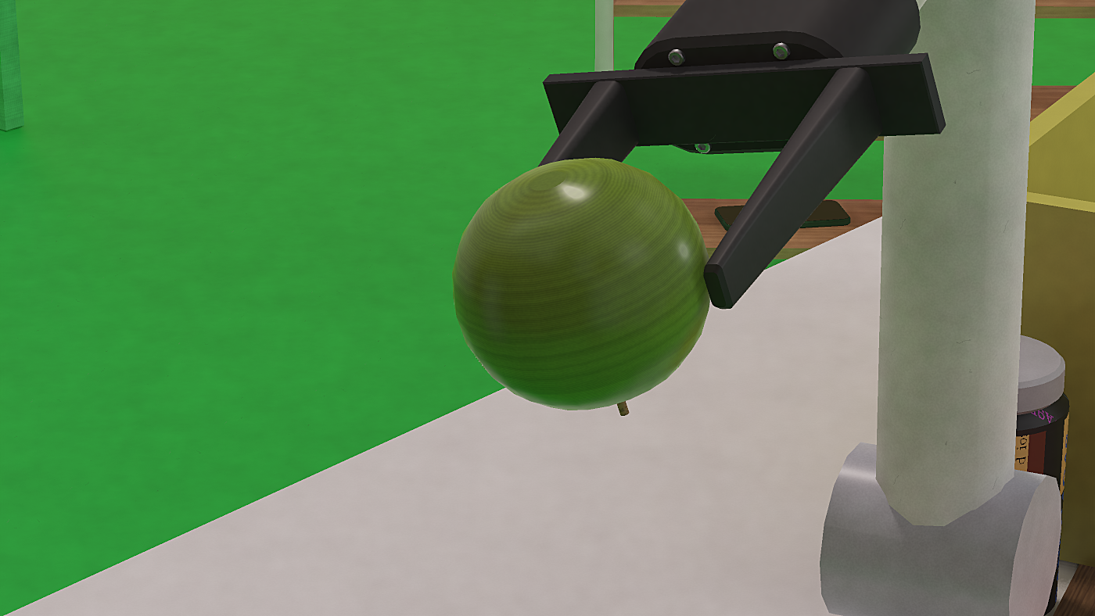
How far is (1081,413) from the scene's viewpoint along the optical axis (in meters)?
1.305

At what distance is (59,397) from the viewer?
10.587 feet

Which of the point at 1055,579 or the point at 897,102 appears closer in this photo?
the point at 897,102

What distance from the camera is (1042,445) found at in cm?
123.2

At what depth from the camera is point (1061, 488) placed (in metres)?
1.255

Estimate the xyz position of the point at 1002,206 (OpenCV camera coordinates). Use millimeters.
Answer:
(164, -36, 1044)

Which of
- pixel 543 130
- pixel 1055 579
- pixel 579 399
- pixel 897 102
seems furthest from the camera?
pixel 543 130

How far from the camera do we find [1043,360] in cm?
124.4

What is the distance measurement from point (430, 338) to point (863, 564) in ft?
7.562

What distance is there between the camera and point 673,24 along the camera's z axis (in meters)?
0.859

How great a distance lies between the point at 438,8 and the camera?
476.8 cm

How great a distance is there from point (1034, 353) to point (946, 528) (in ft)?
0.604

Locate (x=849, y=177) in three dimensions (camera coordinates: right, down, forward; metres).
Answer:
(0.410, -0.178, 3.942)

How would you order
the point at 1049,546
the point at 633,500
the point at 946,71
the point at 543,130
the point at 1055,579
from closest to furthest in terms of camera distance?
1. the point at 946,71
2. the point at 1049,546
3. the point at 1055,579
4. the point at 633,500
5. the point at 543,130

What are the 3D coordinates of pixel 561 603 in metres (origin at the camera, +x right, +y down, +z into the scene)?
(0.006, 0.133, 1.299)

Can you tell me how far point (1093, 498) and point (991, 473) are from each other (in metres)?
0.244

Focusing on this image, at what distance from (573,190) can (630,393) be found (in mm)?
55

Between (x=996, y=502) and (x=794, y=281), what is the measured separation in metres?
0.602

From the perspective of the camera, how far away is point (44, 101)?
4288 millimetres

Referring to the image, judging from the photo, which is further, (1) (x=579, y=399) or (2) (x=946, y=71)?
(2) (x=946, y=71)

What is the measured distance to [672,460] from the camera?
1.447 meters

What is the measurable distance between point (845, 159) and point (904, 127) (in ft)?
0.082

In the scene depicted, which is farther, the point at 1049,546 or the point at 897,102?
the point at 1049,546
